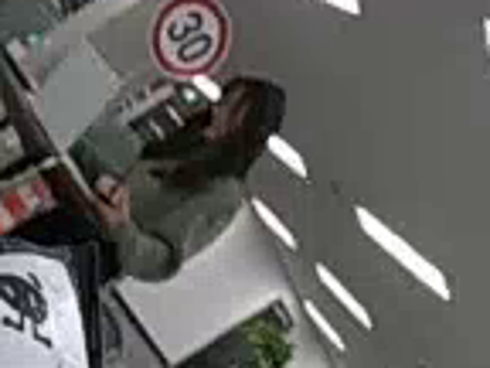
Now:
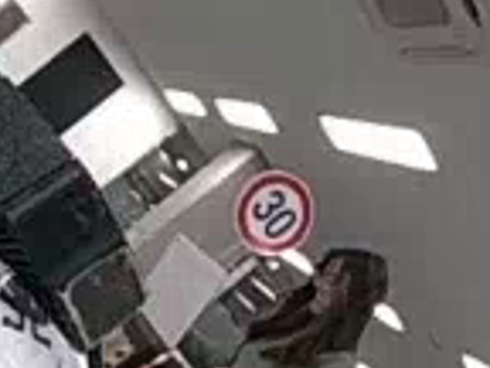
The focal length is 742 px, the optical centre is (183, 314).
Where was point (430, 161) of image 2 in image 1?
[354, 4]
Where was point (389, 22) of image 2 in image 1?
out of view
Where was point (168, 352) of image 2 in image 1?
[58, 156]
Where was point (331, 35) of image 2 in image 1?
out of view
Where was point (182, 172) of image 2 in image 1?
out of view
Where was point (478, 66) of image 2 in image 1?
out of view
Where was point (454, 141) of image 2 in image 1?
out of view
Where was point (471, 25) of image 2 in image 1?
out of view
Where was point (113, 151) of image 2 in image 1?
out of view
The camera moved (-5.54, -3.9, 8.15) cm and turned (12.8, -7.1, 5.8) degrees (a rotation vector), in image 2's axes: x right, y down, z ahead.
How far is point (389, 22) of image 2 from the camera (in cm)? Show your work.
Match in image 1: out of view, so can't triangulate
Depth: about 356.4 cm
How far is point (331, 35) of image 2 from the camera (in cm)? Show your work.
Match in image 1: out of view, so can't triangulate
Depth: about 407.4 cm
